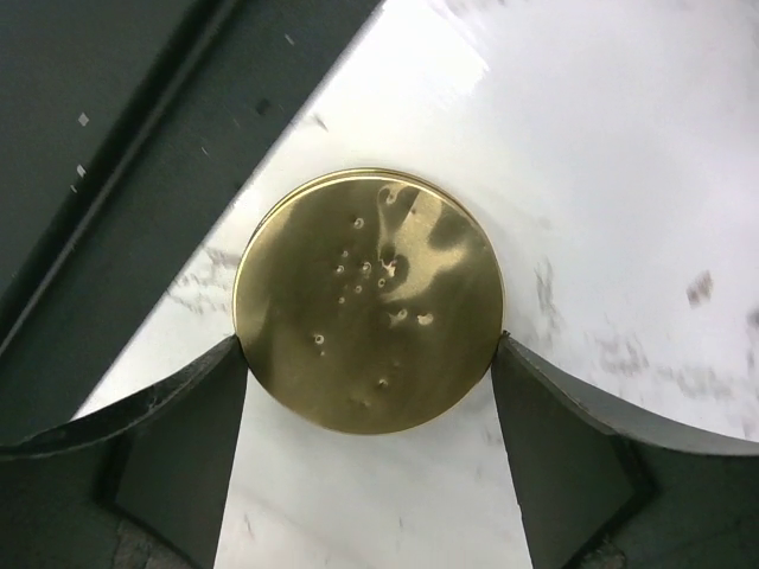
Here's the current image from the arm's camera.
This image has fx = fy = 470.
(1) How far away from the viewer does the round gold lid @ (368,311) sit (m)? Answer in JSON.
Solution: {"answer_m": 0.137}
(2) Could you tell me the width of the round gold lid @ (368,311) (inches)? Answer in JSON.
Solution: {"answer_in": 3.1}
